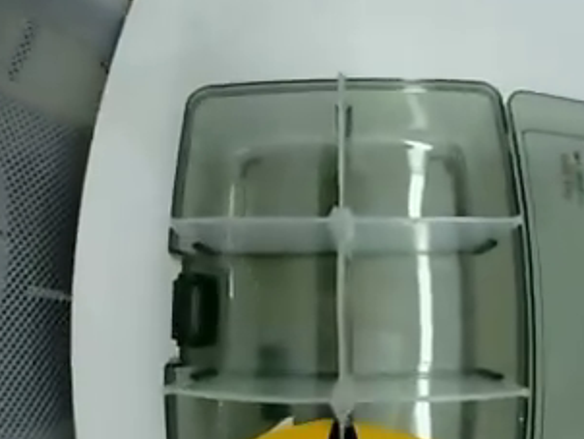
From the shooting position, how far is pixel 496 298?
0.443ft

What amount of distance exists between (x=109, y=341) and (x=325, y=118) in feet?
0.458

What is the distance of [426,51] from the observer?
0.187m

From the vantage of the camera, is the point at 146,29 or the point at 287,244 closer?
the point at 287,244

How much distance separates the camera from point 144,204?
0.188 m

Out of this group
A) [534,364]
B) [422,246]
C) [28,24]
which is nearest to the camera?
[534,364]

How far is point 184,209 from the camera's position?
0.444 feet

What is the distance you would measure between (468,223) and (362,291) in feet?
0.198

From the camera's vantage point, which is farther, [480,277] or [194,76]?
[194,76]

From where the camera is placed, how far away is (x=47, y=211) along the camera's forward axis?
21.0 cm

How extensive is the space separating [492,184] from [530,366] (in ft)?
0.227

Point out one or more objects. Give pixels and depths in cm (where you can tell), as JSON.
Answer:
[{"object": "clear divider", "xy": [339, 155]}, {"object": "box", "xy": [248, 155], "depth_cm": 18.3}]

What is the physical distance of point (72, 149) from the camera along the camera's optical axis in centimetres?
22.2

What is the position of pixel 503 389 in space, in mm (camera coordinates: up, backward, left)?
(-51, -102, -62)

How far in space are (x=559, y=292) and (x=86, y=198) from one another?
22.0 cm

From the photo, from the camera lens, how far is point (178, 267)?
6.97 inches

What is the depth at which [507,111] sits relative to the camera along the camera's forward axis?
0.435 feet

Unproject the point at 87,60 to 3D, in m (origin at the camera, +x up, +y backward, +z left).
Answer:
(0.100, -0.223, 0.131)
